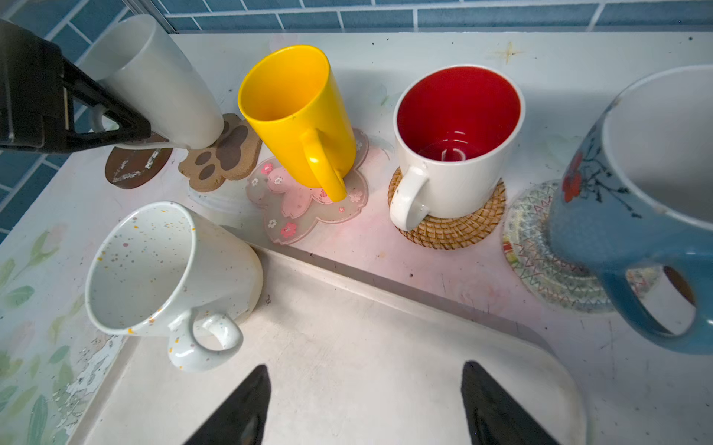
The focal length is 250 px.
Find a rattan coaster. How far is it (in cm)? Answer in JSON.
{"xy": [459, 230], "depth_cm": 22.6}
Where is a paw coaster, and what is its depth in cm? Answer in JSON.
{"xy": [219, 158], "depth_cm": 33.8}
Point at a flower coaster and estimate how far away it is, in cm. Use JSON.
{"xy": [308, 207], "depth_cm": 27.8}
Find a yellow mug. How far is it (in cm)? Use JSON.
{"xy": [297, 116], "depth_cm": 18.9}
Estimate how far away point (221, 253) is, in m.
0.193
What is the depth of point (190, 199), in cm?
33.3
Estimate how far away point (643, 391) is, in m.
0.164
